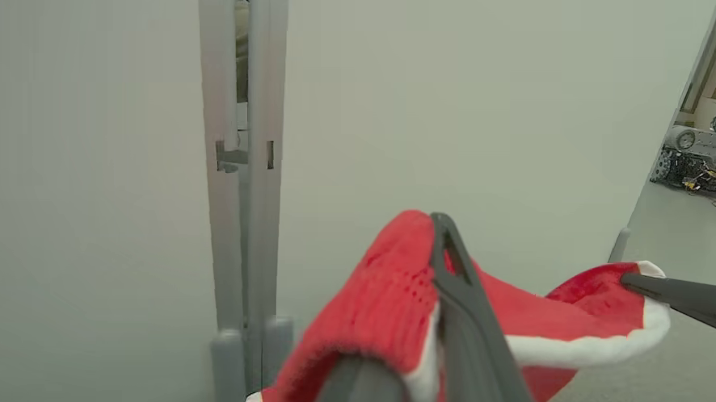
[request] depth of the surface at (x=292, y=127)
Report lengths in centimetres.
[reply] About 47.1 cm.
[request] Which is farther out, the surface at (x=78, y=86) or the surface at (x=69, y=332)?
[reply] The surface at (x=69, y=332).
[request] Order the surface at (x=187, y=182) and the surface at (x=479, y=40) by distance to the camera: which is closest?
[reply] The surface at (x=187, y=182).
